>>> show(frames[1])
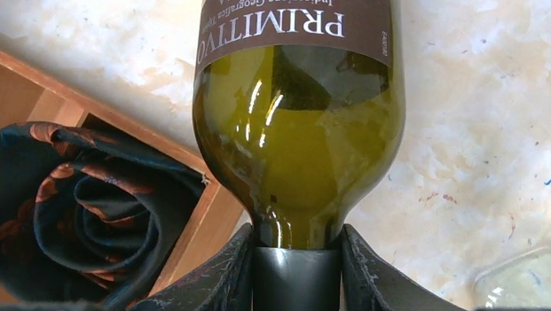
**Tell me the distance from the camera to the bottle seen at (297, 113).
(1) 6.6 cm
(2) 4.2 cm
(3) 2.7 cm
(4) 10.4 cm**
4

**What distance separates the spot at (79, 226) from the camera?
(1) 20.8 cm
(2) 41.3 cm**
1

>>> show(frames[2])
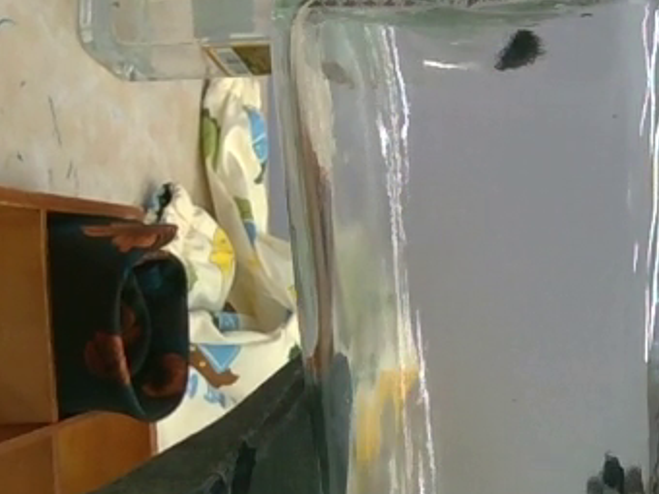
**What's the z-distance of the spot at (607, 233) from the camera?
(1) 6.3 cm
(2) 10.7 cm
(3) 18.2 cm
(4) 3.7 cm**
2

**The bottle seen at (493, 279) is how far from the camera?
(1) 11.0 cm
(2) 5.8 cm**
1

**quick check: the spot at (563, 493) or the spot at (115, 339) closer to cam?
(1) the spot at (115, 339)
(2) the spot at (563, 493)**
2

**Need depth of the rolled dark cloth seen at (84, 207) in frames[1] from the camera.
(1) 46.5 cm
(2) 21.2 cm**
2

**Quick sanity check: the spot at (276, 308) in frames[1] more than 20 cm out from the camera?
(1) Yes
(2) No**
2

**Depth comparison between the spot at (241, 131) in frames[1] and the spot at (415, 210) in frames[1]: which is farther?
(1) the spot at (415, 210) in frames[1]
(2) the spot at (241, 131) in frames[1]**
1

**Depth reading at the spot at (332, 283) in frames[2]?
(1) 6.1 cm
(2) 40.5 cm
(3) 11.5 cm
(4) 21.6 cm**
3

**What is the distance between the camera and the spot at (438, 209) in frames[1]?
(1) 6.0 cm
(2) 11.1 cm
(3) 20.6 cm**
3

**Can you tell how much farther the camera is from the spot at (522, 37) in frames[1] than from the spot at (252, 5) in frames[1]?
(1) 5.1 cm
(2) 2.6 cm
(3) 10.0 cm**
3

